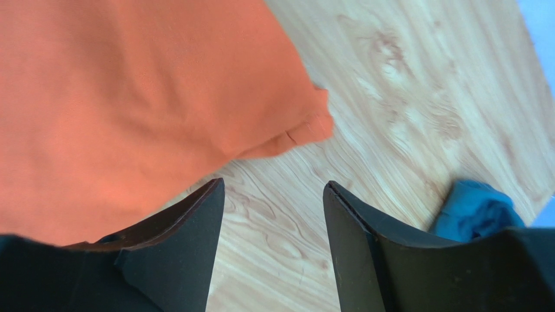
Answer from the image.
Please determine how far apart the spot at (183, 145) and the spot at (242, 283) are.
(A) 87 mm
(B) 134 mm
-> B
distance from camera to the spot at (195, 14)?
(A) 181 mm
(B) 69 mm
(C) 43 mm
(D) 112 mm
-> A
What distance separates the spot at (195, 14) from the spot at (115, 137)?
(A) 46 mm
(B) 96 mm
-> B
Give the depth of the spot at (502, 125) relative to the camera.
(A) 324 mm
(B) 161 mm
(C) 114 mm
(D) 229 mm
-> A
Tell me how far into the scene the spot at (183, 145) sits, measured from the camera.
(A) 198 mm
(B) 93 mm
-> A
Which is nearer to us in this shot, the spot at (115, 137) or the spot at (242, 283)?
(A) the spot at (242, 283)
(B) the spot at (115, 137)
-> B
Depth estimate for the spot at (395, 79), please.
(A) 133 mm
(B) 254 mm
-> B
